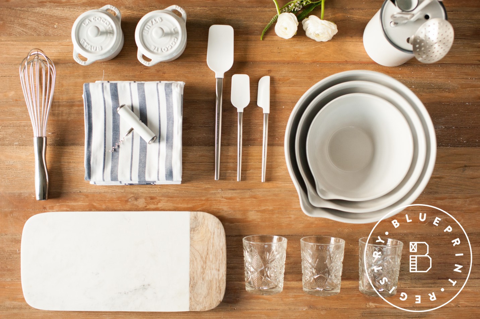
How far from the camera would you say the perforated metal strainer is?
About 675 mm from the camera.
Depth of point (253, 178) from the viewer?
Estimated at 771 mm.
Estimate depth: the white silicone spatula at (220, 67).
About 759 mm from the camera.
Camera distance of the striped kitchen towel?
Around 751 mm.
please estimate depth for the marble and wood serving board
Maybe 758 mm.
